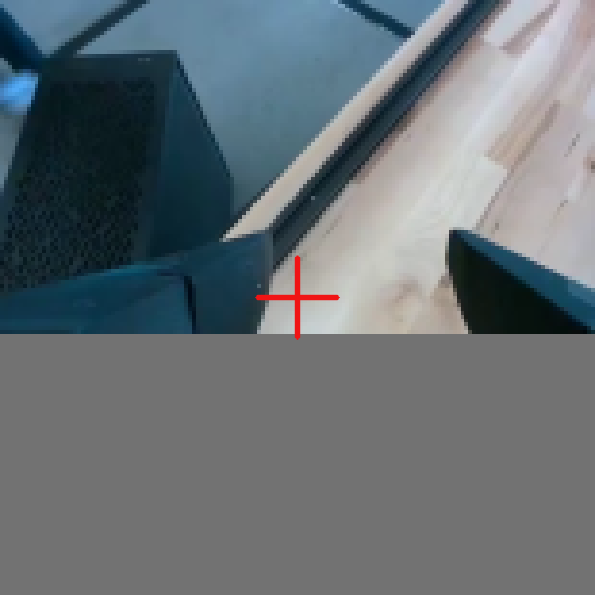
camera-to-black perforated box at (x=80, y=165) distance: 64.5 cm
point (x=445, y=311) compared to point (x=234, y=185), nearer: point (x=445, y=311)
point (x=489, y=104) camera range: 33.3 cm
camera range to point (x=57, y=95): 71.6 cm
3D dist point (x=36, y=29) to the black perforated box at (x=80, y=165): 133.2 cm
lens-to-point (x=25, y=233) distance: 59.3 cm
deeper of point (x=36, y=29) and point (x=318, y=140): point (x=36, y=29)
